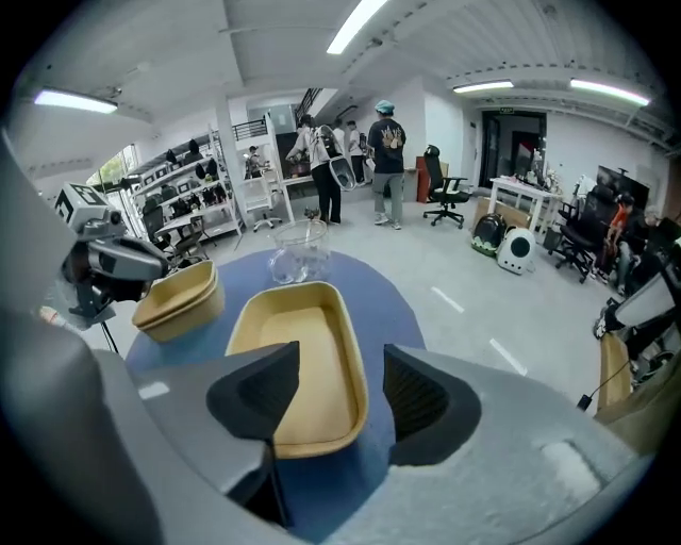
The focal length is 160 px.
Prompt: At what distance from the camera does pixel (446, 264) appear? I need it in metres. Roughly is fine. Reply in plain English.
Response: It's roughly 1.3 m from the lens.

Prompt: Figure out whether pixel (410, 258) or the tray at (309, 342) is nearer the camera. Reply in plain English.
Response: The tray at (309, 342) is nearer the lens.

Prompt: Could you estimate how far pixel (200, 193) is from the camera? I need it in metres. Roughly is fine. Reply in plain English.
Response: Roughly 2.0 m.

